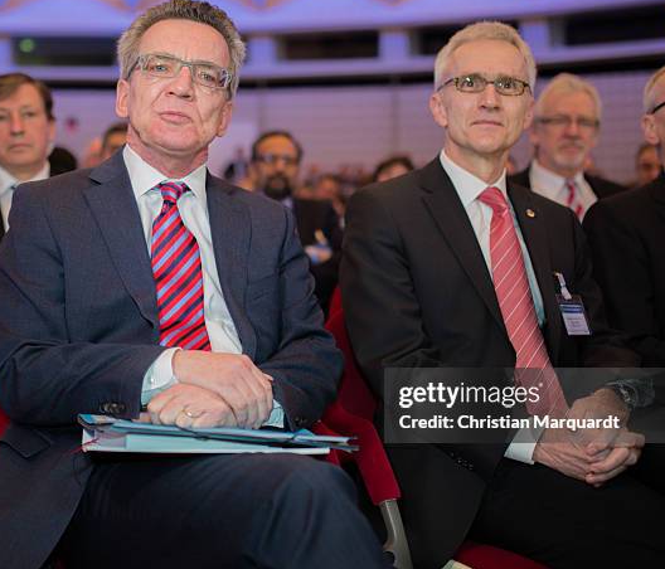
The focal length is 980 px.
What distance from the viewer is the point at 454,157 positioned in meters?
2.65

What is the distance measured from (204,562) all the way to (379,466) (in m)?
0.56

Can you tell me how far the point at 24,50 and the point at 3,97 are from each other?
1261cm

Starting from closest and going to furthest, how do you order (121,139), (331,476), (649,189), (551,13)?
(331,476)
(649,189)
(121,139)
(551,13)

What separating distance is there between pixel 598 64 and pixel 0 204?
38.9 feet

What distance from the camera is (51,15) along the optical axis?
1563 centimetres

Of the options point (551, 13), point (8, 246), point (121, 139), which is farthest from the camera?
point (551, 13)

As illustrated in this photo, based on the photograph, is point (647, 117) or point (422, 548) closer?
point (422, 548)

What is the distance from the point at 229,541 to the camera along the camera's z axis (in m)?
1.56

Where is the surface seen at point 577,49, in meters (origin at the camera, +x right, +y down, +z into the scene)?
(3.49, -3.34, 14.13)

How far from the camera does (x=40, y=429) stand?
188 cm

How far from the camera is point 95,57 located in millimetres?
15509

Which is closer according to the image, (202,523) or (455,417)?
(202,523)

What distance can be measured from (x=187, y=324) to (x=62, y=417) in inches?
13.1

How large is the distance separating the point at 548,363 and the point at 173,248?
998mm

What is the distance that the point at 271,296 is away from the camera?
2136mm

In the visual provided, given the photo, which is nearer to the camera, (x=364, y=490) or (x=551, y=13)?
(x=364, y=490)

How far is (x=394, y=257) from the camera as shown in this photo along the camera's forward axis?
2404mm

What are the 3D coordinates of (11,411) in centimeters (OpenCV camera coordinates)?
(-61, 24, 185)

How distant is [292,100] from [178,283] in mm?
13661

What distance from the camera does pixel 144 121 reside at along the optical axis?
2173mm

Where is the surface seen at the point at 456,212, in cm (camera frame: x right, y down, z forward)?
(31, -18, 250)

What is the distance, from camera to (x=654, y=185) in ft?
9.64
